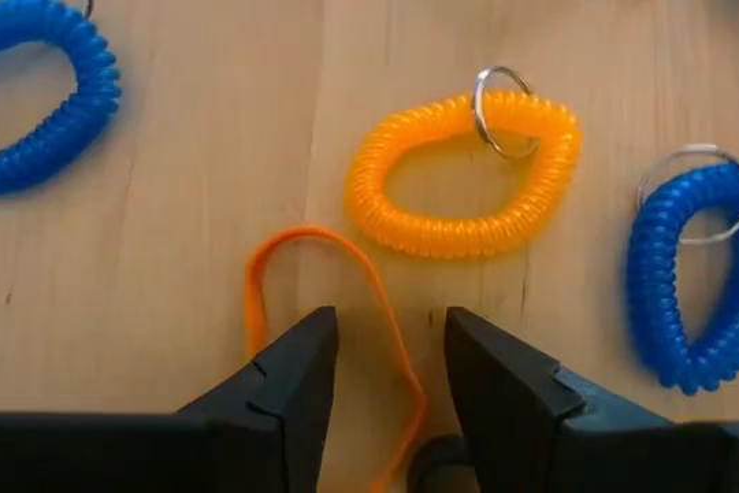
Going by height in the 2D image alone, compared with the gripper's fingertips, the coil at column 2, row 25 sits higher.
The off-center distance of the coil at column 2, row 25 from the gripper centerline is 100 mm left.
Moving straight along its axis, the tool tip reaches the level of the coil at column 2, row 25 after 30 mm.
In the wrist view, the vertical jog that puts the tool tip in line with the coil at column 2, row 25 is 71 mm up.
